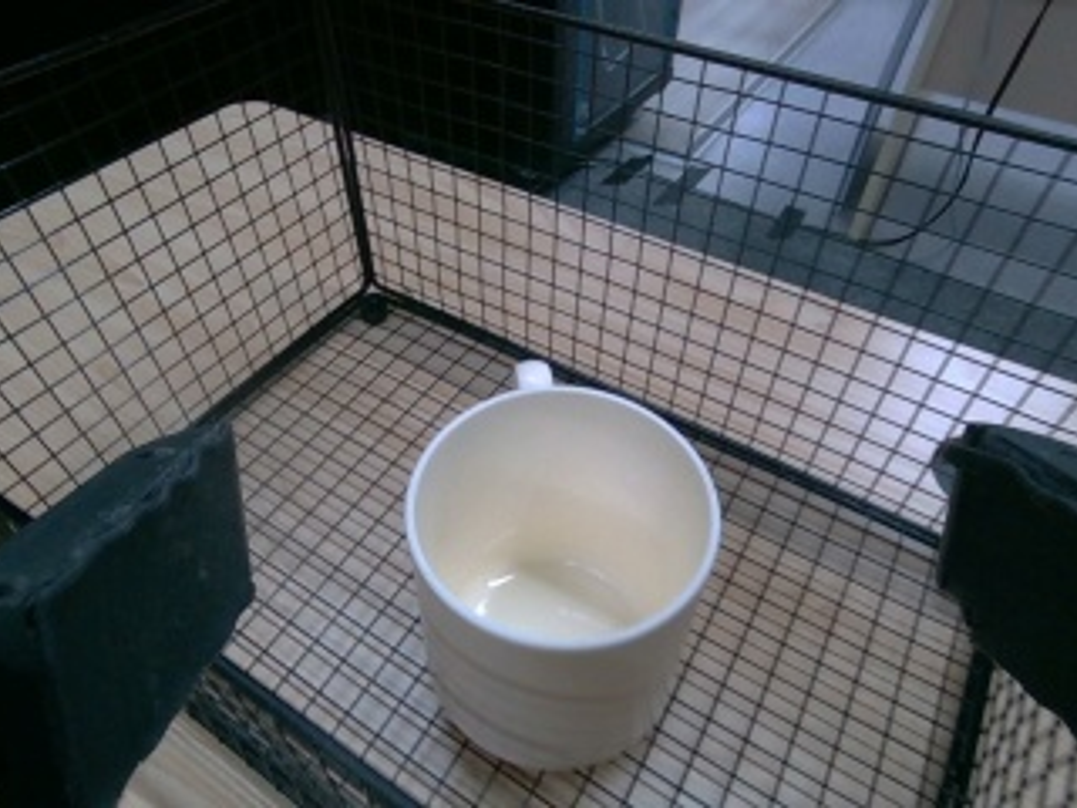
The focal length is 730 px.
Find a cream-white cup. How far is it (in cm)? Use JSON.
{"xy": [563, 506], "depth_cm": 25.6}
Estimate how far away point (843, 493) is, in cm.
30.3
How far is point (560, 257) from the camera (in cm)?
42.2
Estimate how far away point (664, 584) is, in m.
0.24
